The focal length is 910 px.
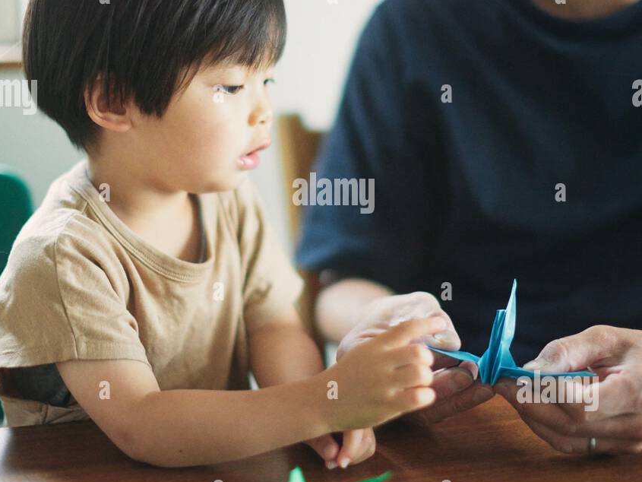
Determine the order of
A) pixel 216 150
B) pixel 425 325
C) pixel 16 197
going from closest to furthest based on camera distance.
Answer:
pixel 425 325 → pixel 216 150 → pixel 16 197

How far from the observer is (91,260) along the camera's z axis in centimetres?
75

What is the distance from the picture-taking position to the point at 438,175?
46.7 inches

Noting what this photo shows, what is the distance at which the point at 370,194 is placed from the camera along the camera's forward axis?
1.14 metres

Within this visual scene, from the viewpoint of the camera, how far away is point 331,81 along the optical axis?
1778mm

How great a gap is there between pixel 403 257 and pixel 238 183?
1.31 feet

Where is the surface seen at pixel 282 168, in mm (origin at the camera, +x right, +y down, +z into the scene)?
(-53, -99, 1240)

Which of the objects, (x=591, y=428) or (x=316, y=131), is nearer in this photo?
(x=591, y=428)

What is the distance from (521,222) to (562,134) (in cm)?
13

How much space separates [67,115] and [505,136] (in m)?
0.57

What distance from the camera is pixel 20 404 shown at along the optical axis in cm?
81

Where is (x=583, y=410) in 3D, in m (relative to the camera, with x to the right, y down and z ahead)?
(0.19, 0.12, 0.64)

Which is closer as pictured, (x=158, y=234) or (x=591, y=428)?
(x=591, y=428)

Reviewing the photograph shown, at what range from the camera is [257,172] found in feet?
5.98

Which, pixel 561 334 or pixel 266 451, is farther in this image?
pixel 561 334

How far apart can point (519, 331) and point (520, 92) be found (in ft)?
0.99

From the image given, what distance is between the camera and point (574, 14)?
3.79 ft

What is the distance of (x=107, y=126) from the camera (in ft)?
2.62

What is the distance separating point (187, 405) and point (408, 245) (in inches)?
22.3

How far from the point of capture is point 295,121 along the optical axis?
1.22 meters

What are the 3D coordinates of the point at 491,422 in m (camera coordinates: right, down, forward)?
(0.14, 0.15, 0.74)

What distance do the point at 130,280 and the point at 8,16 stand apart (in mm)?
1091

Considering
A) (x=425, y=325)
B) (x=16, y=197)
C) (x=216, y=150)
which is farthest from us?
(x=16, y=197)
